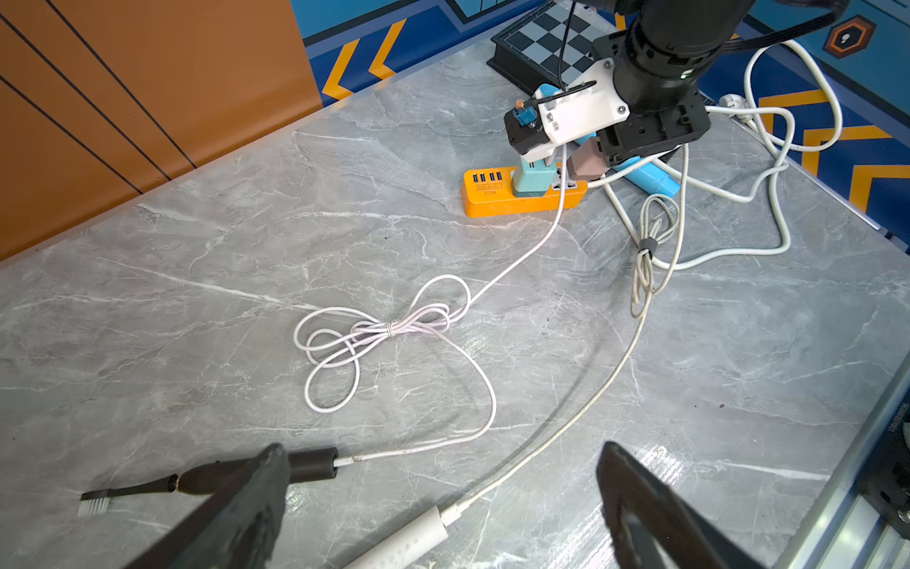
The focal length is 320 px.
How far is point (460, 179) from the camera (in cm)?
44.5
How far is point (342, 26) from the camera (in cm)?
44.1
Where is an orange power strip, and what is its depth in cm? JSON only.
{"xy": [488, 196], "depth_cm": 39.9}
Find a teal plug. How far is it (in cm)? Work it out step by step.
Pixel: (532, 178)
Endpoints: (512, 178), (554, 178)
Apparent size = 554 − 512 = 42 px
Real size ≈ 4.8 cm
Distance = focal length × real size / apparent size = 320 × 4.8 / 42 = 36.6 cm
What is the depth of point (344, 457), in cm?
31.2
